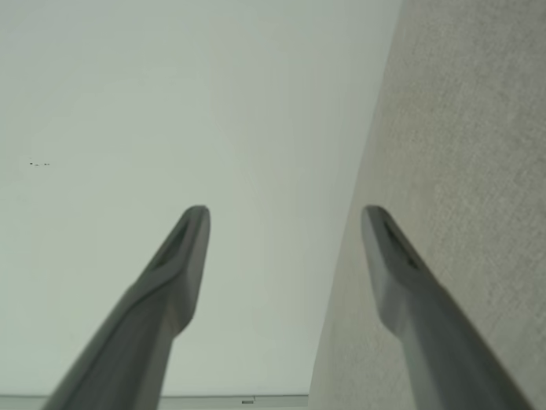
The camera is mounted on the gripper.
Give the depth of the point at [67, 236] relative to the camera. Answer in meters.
0.761m

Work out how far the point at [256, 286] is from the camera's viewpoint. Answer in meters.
0.864m

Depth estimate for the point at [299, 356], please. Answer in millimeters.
987mm

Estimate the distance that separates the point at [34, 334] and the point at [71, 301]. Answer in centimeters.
15.4cm

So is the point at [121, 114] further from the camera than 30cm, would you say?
yes

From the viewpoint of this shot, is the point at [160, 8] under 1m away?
yes

